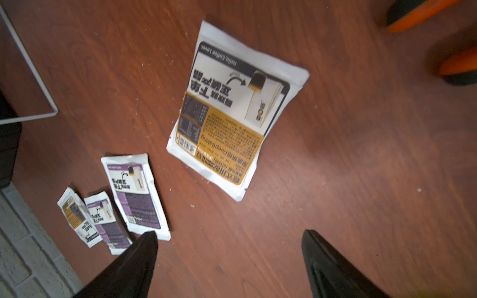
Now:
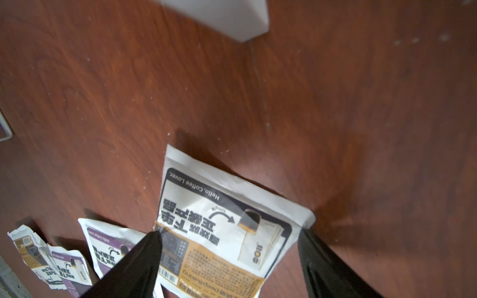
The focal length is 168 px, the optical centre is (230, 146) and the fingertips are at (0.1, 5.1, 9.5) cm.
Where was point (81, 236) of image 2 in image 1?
[105, 180]
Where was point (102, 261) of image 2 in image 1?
[118, 188]
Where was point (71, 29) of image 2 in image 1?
[86, 18]
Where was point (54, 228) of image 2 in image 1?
[88, 185]
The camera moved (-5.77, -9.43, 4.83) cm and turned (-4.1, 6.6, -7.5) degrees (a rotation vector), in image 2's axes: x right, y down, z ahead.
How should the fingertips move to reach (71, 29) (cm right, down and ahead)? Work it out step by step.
Match in image 1: (86, 18)
Lens distortion: small, but non-square pixels can throw off triangulation
Estimated depth ≈ 10.6 cm
Right of the camera ≈ -10.1 cm
Down from the camera ≈ -6.9 cm
Offset = (right, down, depth) - fingertips = (-10.1, -6.9, 10.6) - (0.1, 5.1, 9.5) = (-10.2, -12.0, 1.1) cm
Would closing now pinch that exact spot? no
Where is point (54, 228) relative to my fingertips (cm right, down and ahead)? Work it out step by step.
Match in image 1: (88, 185)
Lens distortion: small
With the camera's turn undone = (88, 185) rotated by (4.1, -6.6, 7.5) degrees = (49, 154)
Disparity in y = 154 - 228 = -74 px
Pixels from centre = 154 - 146 = 8 px
Depth = (focal length · move down - pixels from centre · move ahead) / disparity = (168 · (-9.43) - 8 · 4.83) / (-74) = (-1584.24 - 38.64) / (-74) = -1622.88 / (-74) = 21.9 cm
Right of the camera ≈ -23.1 cm
Down from the camera ≈ 10.1 cm
Offset = (right, down, depth) - fingertips = (-23.1, 10.1, 21.9) - (0.1, 5.1, 9.5) = (-23.2, 5.0, 12.4) cm
Would closing now pinch that exact spot? no
